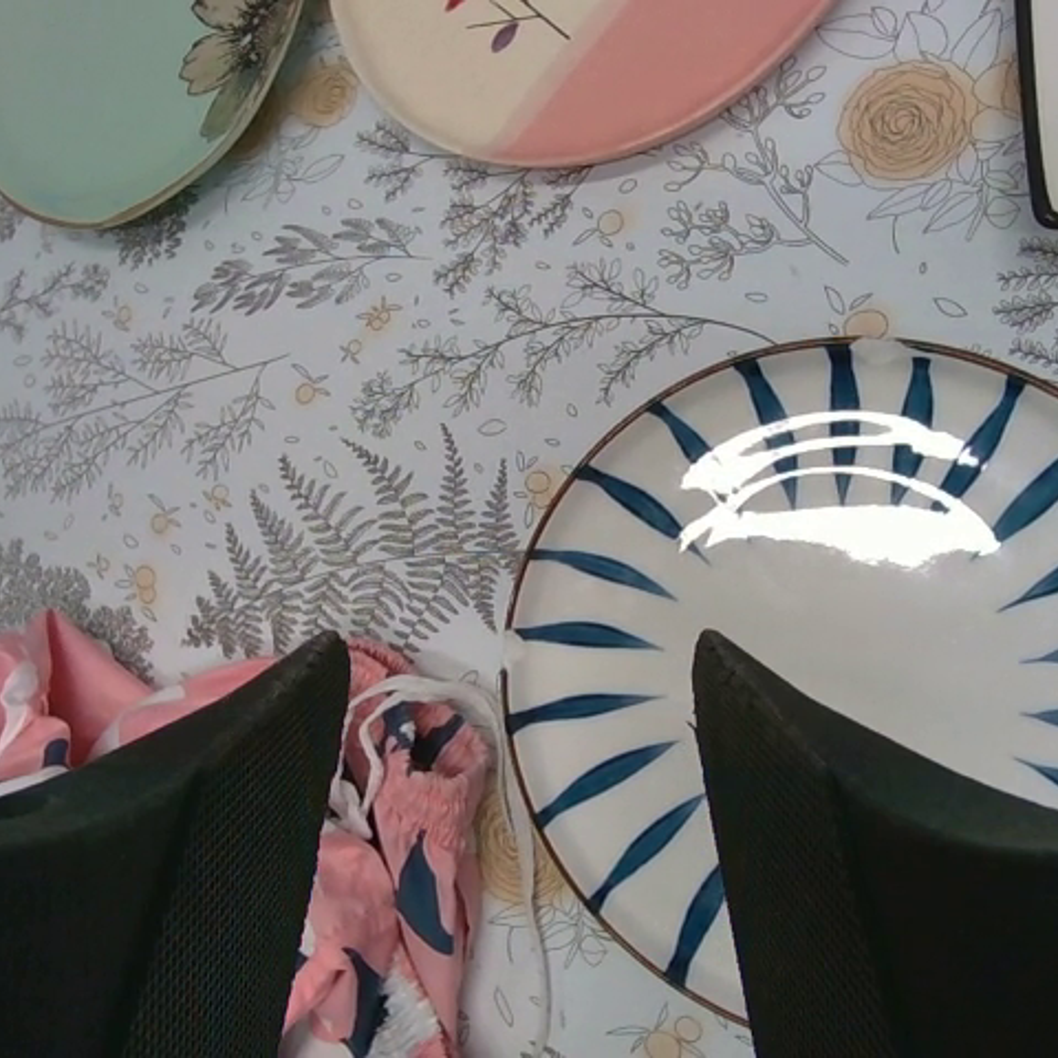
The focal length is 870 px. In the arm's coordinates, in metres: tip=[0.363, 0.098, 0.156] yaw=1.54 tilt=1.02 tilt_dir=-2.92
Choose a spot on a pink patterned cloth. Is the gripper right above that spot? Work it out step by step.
Pink patterned cloth: at (36, 699)
Going straight down, the gripper lands at: (684, 640)
Gap right in the image ≈ -0.238 m
Gap up in the image ≈ -0.024 m
Image right, in the arm's axes = (cos(yaw), sin(yaw)) = (cos(1.54), sin(1.54)) = (0.031, 1.000)
Image up, in the arm's axes = (-sin(yaw), cos(yaw)) = (-1.000, 0.031)
Move = gap right × image right + gap up × image up = -0.238 × (0.031, 1.000) + (-0.024) × (-1.000, 0.031) = (0.017, -0.239) m
Goal = tip + move = (0.363, 0.098) + (0.017, -0.239) = (0.380, -0.141) m
Length of the move = √(0.017² + (-0.239)²) = 0.240 m
Lined up (within 0.02 m)? 0.240 ≥ 0.02, so no
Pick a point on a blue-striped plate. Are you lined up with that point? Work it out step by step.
Blue-striped plate: at (918, 530)
Going straight down, the gripper lands at: (684, 640)
Gap right in the image ≈ 0.069 m
Gap up in the image ≈ 0.033 m
Image right, in the arm's axes = (cos(yaw), sin(yaw)) = (cos(1.54), sin(1.54)) = (0.031, 1.000)
Image up, in the arm's axes = (-sin(yaw), cos(yaw)) = (-1.000, 0.031)
Move = gap right × image right + gap up × image up = 0.069 × (0.031, 1.000) + 0.033 × (-1.000, 0.031) = (-0.031, 0.070) m
Goal = tip + move = (0.363, 0.098) + (-0.031, 0.070) = (0.332, 0.168) m
Length of the move = √((-0.031)² + 0.070²) = 0.077 m
Lined up (within 0.02 m)? 0.077 ≥ 0.02, so no
